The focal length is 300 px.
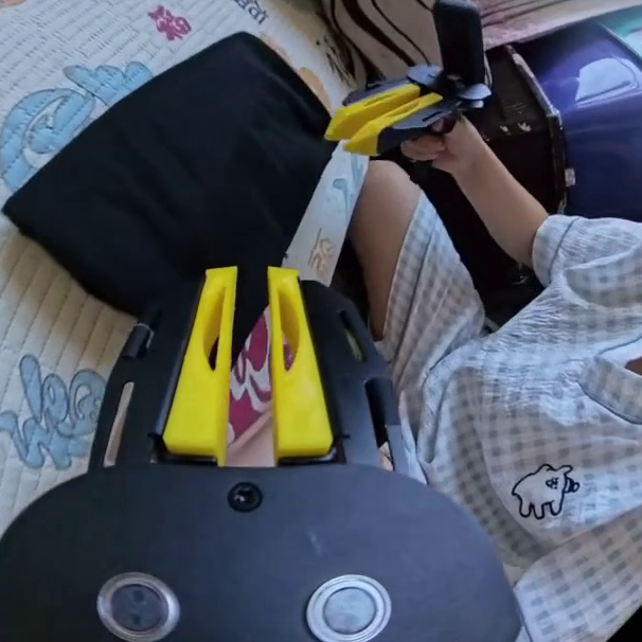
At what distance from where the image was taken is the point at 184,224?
0.220 metres

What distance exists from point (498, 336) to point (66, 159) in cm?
61.8

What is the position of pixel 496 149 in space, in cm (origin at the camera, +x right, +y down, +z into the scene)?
(51.3, -43.1, 67.3)

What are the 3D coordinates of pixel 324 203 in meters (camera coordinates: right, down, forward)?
(0.011, -0.190, 0.467)

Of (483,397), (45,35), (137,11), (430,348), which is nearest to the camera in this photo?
(45,35)

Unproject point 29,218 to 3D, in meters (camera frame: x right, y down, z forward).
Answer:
(-0.192, -0.060, 0.125)

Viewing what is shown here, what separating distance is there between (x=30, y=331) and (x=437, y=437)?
0.547m

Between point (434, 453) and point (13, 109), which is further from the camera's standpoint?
point (434, 453)

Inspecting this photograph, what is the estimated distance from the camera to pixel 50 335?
7.20 inches

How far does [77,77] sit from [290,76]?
0.279 metres

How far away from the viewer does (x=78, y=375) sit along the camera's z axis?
0.675 ft

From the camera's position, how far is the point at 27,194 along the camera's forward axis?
4.69 inches

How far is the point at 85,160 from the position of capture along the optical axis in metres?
0.146

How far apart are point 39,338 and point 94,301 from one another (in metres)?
0.061

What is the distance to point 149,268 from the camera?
0.664 ft

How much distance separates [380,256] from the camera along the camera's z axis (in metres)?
0.624

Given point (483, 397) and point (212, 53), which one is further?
point (483, 397)

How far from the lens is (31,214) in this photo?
12.5cm

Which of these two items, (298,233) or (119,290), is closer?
(119,290)

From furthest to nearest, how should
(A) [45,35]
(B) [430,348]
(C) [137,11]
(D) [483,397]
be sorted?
1. (B) [430,348]
2. (D) [483,397]
3. (C) [137,11]
4. (A) [45,35]

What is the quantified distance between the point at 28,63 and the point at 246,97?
246 millimetres

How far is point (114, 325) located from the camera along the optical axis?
9.13 inches

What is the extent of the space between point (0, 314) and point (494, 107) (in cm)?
110.7
